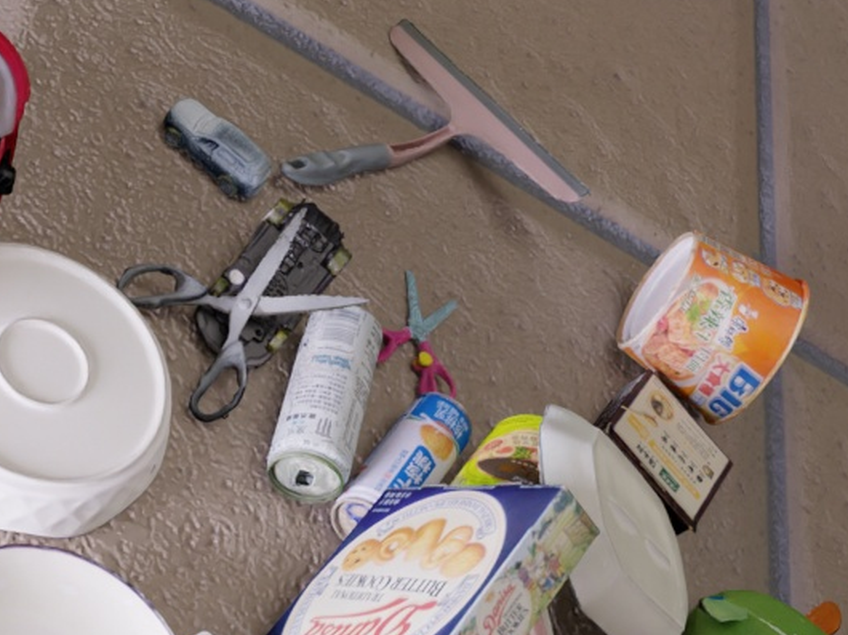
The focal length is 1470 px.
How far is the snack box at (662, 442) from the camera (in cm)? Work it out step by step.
Edges: (623, 387), (710, 503)
Real size ~ 12.1 cm
Size in the image = sqrt((710 - 623)**2 + (503 - 387)**2) = 145 px
Distance = focal length * real size / size in the image = 1470 * 12.1 / 145 = 122.7 cm
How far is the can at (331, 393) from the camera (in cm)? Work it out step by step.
Edges: (353, 306), (299, 501)
Real size ~ 14.5 cm
Size in the image = sqrt((353 - 299)**2 + (501 - 306)**2) = 202 px
Distance = focal length * real size / size in the image = 1470 * 14.5 / 202 = 105.5 cm
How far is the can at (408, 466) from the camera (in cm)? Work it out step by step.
Edges: (456, 399), (342, 538)
Real size ~ 13.0 cm
Size in the image = sqrt((456 - 342)**2 + (538 - 399)**2) = 180 px
Distance = focal length * real size / size in the image = 1470 * 13.0 / 180 = 106.2 cm
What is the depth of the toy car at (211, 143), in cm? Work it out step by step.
Edges: (171, 106), (261, 188)
Real size ~ 9.3 cm
Size in the image = sqrt((261 - 171)**2 + (188 - 106)**2) = 122 px
Distance = focal length * real size / size in the image = 1470 * 9.3 / 122 = 112.1 cm
